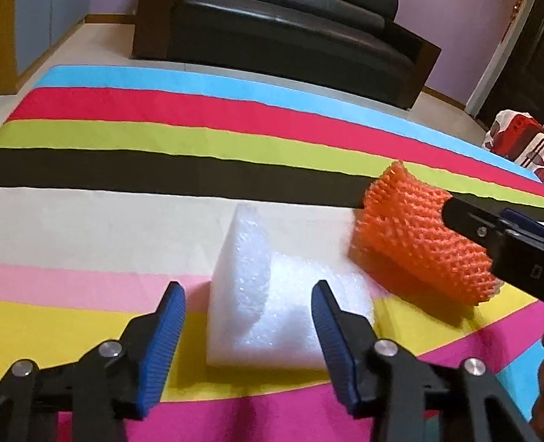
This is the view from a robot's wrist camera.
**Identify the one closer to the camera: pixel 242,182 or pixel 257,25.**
Between pixel 242,182 and pixel 257,25, the one closer to the camera is pixel 242,182.

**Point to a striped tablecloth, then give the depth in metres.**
99,178, 0.188 m

